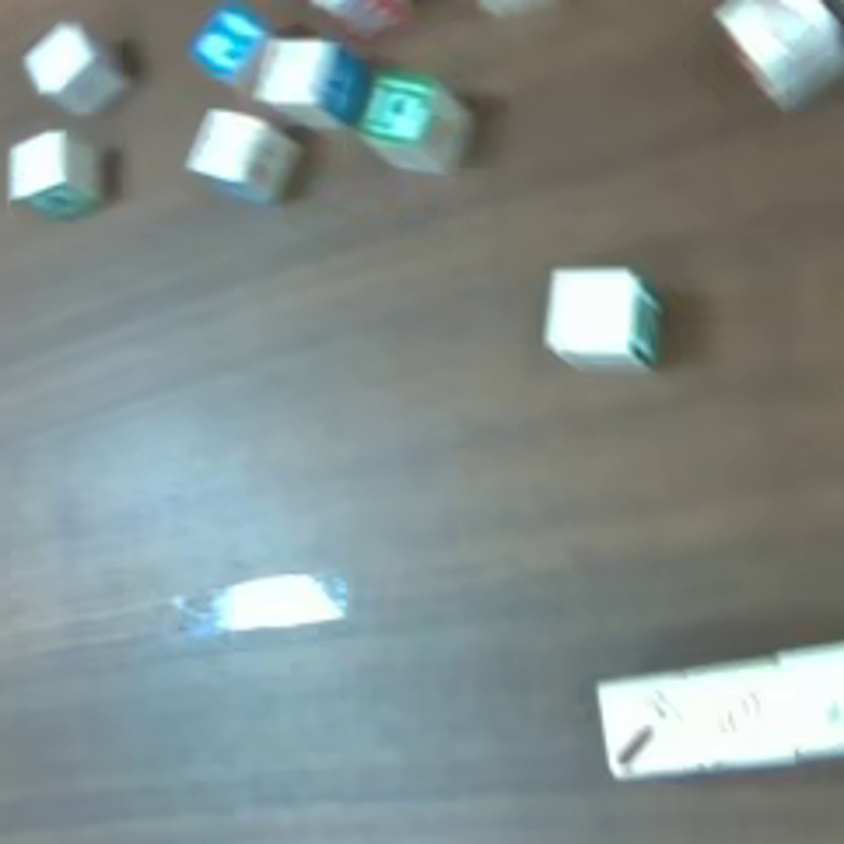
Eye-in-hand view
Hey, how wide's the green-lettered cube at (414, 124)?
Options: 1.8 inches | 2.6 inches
1.8 inches
